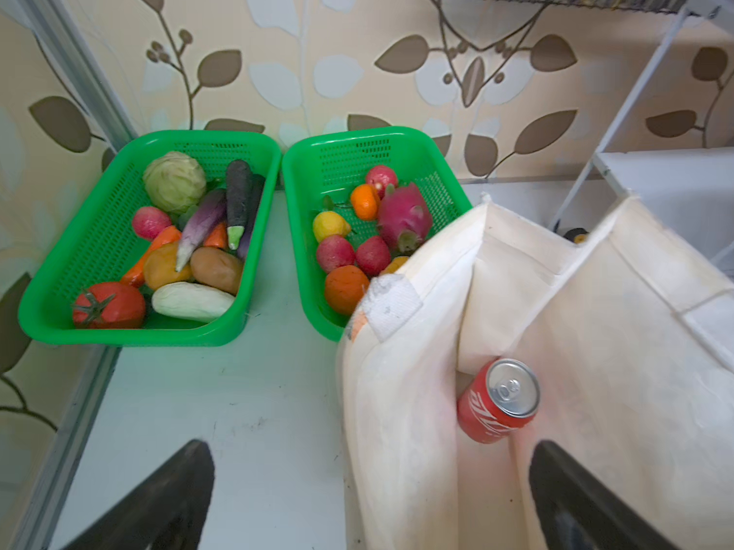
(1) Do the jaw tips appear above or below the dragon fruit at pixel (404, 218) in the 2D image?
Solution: below
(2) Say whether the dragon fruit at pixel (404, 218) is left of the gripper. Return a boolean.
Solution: false
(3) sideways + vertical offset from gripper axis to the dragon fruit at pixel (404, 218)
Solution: 5.2 cm to the right / 6.0 cm down
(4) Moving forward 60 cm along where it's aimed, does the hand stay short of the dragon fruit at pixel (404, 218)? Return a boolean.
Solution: false
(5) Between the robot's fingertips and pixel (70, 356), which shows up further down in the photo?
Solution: the robot's fingertips
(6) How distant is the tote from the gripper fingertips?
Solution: 24.2 cm
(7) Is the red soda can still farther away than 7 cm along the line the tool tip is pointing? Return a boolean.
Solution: true
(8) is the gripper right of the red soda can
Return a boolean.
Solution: false
